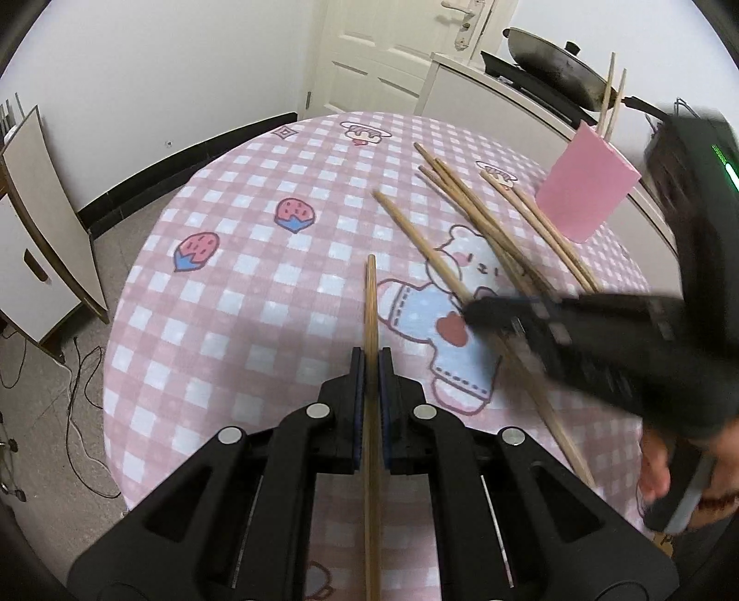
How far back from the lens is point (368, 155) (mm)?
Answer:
233mm
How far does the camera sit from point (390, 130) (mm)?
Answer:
275mm
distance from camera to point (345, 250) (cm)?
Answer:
16.5cm
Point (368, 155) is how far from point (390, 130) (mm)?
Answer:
72mm
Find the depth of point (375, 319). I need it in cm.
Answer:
14.0cm
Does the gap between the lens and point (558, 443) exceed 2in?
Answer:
Yes
